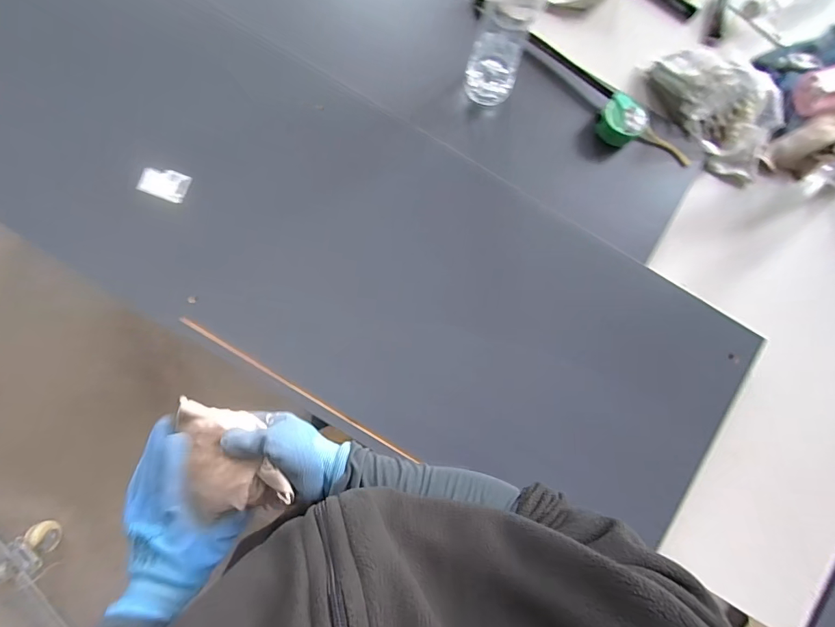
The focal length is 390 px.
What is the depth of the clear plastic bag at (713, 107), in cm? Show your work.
Edge pixels: (660, 57), (751, 181)
Physical span ≈ 23.3 cm
Span in the image = sqrt((751 - 660)^2 + (181 - 57)^2) = 154 px
Distance from the camera = focal length * physical span / span in the image = 390 * 23.3 / 154 = 59.0 cm
